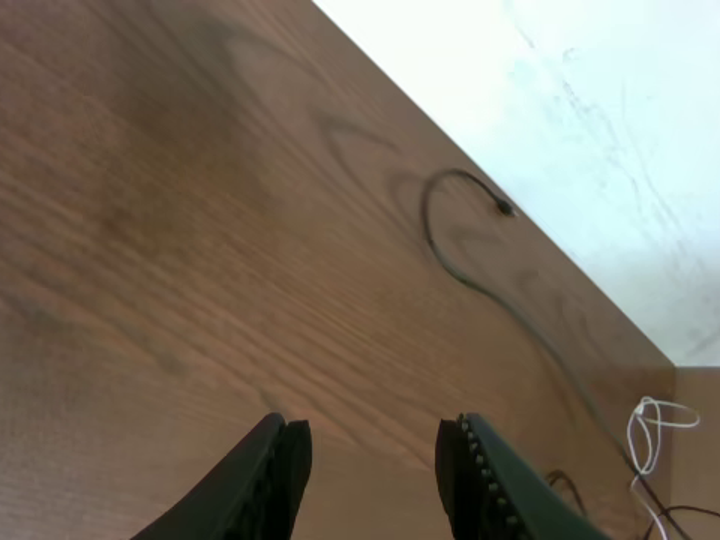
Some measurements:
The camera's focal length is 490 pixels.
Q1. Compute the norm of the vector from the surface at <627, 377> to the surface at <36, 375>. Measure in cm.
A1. 82.2 cm.

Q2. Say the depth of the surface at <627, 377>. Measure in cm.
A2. 79.5 cm.

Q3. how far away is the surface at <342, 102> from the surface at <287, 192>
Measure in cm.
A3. 11.6 cm.

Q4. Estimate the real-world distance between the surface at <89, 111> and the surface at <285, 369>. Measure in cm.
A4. 22.5 cm.

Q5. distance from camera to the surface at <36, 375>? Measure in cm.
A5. 28.1 cm.

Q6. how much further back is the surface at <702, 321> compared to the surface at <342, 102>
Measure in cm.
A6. 31.0 cm.

